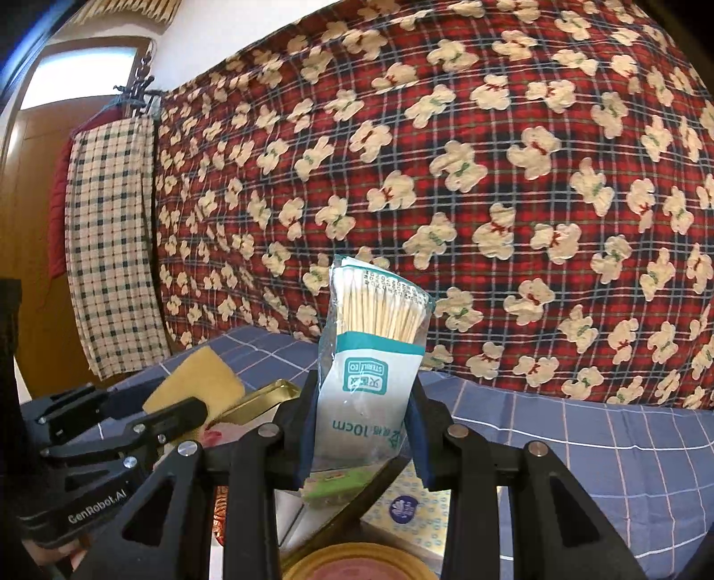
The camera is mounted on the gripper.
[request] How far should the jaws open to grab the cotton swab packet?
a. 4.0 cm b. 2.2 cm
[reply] a. 4.0 cm
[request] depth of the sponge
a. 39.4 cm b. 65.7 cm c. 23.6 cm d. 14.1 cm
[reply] d. 14.1 cm
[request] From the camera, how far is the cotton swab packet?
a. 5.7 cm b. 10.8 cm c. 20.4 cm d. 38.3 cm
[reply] b. 10.8 cm
